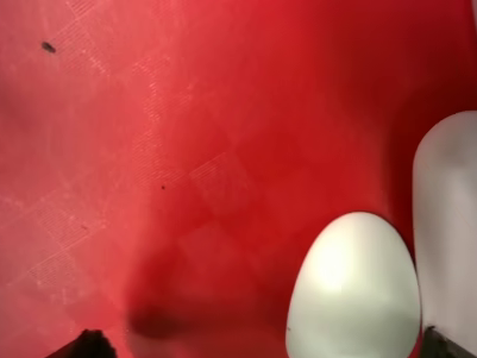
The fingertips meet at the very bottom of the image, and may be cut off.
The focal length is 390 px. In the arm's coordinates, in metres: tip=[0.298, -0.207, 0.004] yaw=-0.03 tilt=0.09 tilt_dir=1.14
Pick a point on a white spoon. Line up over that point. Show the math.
White spoon: at (353, 322)
Spot straight below the gripper: (262, 322)
Error right in the image ≈ 0.024 m
Error up in the image ≈ 0.002 m
Image right, in the arm's axes = (cos(yaw), sin(yaw)) = (cos(-0.03), sin(-0.03)) = (1.000, -0.030)
Image up, in the arm's axes = (-sin(yaw), cos(yaw)) = (0.030, 1.000)
Move = error right × image right + error up × image up = 0.024 × (1.000, -0.030) + 0.002 × (0.030, 1.000) = (0.024, 0.001) m
New position = tip + move = (0.298, -0.207) + (0.024, 0.001) = (0.322, -0.206) m
Distance to move = √(0.024² + 0.001²) = 0.024 m
Lined up before moving (within 0.02 m)? 0.024 ≥ 0.02, so no
